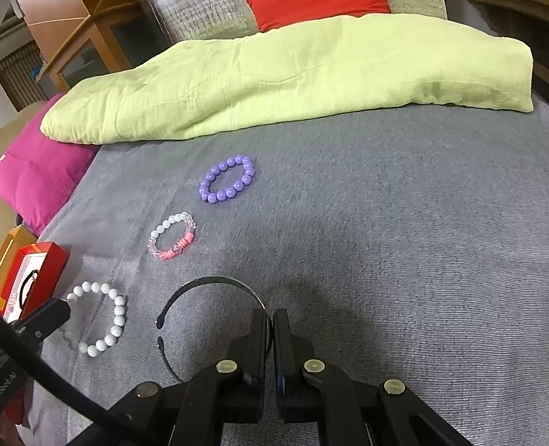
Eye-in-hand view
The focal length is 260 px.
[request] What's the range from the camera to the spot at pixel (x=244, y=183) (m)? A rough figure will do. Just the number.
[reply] 0.23
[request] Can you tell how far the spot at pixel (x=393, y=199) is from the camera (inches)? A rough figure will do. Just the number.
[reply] 7
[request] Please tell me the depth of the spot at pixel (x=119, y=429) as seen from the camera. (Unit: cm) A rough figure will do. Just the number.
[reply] 4
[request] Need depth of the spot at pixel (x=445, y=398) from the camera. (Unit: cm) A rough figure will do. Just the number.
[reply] 8
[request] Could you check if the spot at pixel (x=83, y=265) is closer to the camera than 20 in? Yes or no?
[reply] yes
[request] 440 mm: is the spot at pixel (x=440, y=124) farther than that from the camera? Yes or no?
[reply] no
